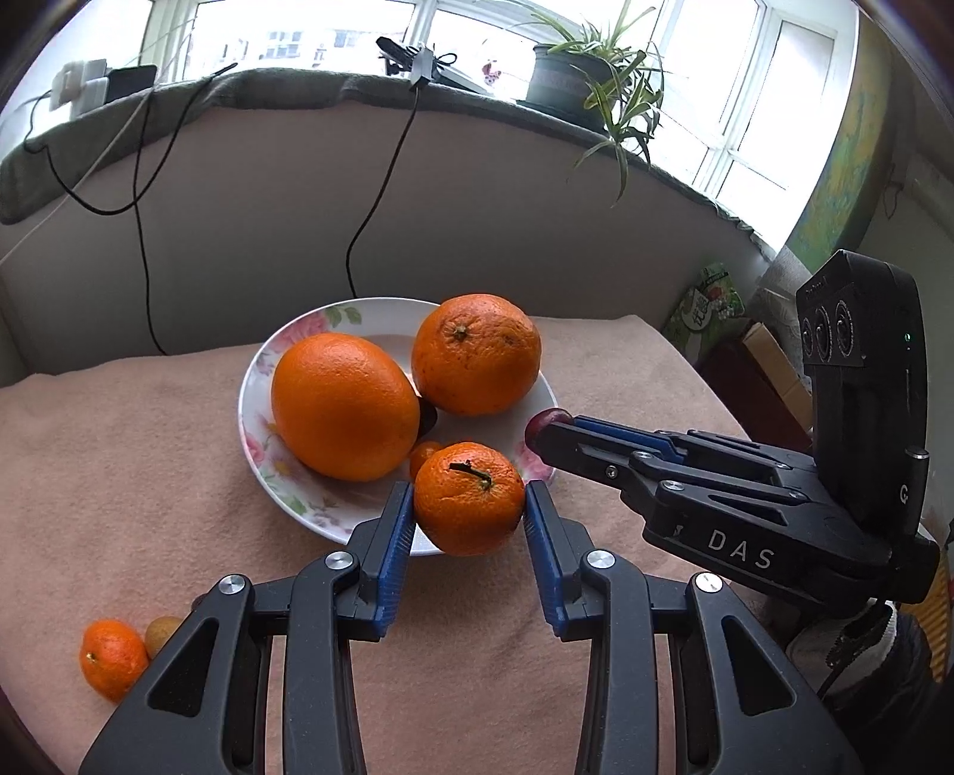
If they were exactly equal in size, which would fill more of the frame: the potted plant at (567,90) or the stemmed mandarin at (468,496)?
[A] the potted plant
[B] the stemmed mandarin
[B]

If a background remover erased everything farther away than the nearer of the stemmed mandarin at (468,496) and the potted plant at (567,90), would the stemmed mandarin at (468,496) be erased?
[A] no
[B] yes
[A]

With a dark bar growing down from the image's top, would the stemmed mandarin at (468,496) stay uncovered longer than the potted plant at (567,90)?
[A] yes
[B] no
[A]

